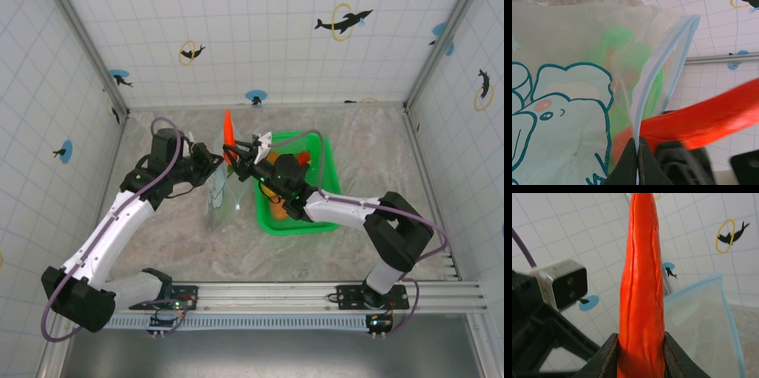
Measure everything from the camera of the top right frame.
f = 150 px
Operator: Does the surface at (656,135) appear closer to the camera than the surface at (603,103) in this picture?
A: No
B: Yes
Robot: B
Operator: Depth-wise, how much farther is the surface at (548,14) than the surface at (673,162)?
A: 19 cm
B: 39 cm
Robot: A
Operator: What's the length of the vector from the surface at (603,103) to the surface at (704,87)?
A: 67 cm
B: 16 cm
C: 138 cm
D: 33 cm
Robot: A
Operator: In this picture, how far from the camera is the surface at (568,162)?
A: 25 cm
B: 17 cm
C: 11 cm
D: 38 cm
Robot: A
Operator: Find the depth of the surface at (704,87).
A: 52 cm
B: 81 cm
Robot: B
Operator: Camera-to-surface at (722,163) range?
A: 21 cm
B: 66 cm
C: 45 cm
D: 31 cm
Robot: B
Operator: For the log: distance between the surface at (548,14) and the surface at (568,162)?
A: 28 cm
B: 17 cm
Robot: A
